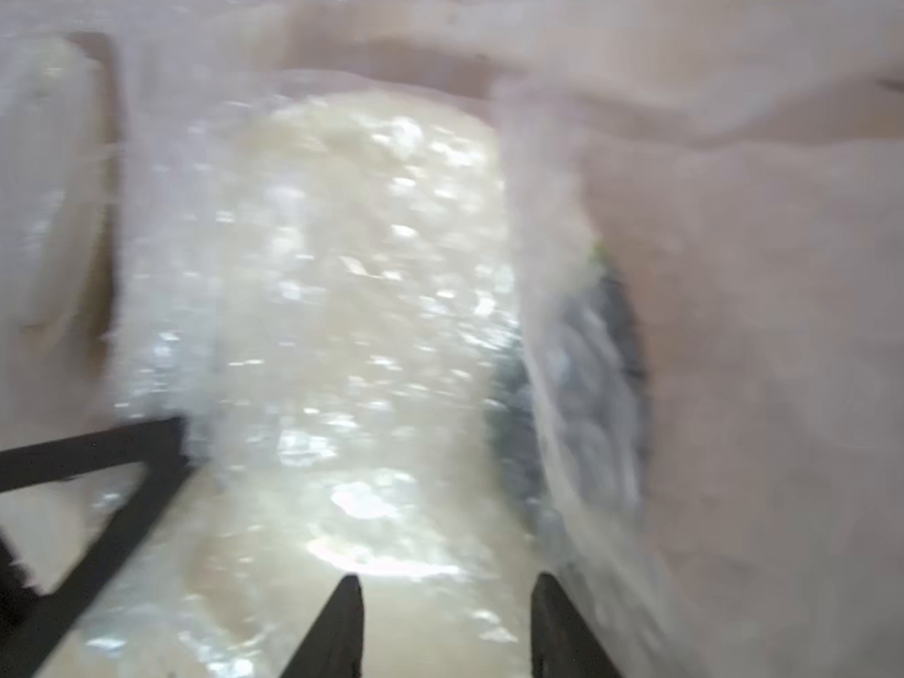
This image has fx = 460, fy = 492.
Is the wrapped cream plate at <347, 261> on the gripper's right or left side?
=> left
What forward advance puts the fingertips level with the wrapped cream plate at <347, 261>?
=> 51 mm
